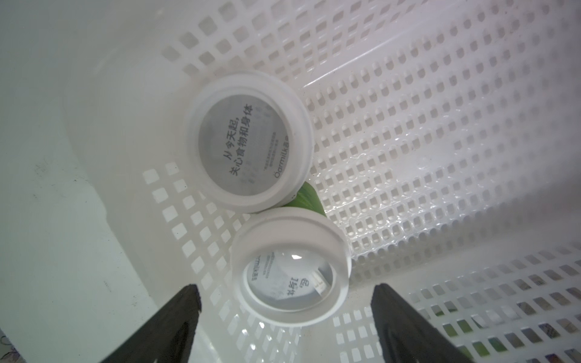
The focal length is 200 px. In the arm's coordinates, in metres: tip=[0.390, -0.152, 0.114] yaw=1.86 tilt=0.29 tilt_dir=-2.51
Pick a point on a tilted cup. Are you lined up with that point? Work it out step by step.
Tilted cup: at (290, 267)
Where the gripper would land: (290, 266)
Offset right in the picture ≈ -0.001 m
Offset up in the picture ≈ -0.002 m
Picture right, in the arm's axes = (cos(yaw), sin(yaw)) = (cos(1.86), sin(1.86)) = (-0.285, 0.958)
Picture up, in the arm's axes = (-sin(yaw), cos(yaw)) = (-0.958, -0.285)
Move = offset right × picture right + offset up × picture up = -0.001 × (-0.285, 0.958) + (-0.002) × (-0.958, -0.285) = (0.002, 0.000) m
Target = tip + move = (0.390, -0.152) + (0.002, 0.000) = (0.392, -0.152) m
Distance to move = √(0.002² + 0.000²) = 0.002 m
Lined up (within 0.02 m)? 0.002 < 0.02, so yes
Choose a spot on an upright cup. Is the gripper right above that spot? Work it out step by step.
Upright cup: at (252, 141)
Where the gripper would land: (290, 266)
Offset right in the picture ≈ -0.019 m
Offset up in the picture ≈ 0.065 m
Picture right, in the arm's axes = (cos(yaw), sin(yaw)) = (cos(1.86), sin(1.86)) = (-0.285, 0.958)
Picture up, in the arm's axes = (-sin(yaw), cos(yaw)) = (-0.958, -0.285)
Move = offset right × picture right + offset up × picture up = -0.019 × (-0.285, 0.958) + 0.065 × (-0.958, -0.285) = (-0.057, -0.037) m
Target = tip + move = (0.390, -0.152) + (-0.057, -0.037) = (0.333, -0.189) m
Distance to move = √((-0.057)² + (-0.037)²) = 0.068 m
Lined up (within 0.02 m)? 0.068 ≥ 0.02, so no
